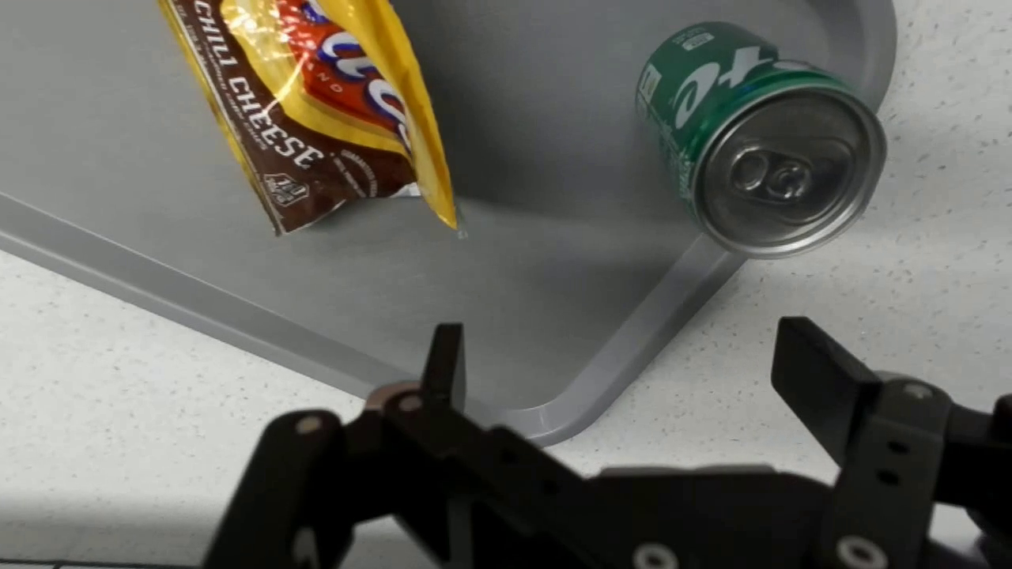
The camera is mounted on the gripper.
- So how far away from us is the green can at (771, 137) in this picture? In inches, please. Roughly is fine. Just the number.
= 6
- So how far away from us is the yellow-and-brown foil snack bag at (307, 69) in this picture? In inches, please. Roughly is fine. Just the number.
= 8
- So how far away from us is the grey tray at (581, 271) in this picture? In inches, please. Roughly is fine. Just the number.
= 12
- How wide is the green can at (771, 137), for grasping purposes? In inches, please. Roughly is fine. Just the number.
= 2
